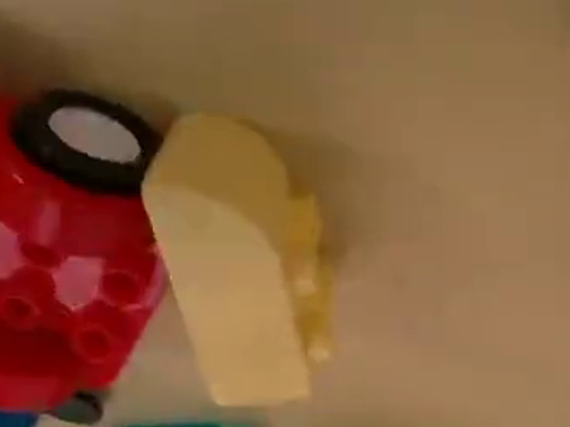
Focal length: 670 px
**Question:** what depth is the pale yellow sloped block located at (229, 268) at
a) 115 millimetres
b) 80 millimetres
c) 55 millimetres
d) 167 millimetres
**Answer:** a

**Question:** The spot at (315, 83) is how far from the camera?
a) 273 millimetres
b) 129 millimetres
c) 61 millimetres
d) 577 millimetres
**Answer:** b

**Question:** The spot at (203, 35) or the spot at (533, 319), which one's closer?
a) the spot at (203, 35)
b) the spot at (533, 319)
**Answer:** a

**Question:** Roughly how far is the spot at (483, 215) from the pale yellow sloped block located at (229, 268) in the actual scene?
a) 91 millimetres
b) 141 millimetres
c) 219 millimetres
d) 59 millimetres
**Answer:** d

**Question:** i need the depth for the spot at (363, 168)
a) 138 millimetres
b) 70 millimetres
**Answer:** a

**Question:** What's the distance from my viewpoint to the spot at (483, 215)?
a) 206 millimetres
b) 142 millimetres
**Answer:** b

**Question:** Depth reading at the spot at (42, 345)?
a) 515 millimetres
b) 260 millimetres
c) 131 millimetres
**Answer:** c

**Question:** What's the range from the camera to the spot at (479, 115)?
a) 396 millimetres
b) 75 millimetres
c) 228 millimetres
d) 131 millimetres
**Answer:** d

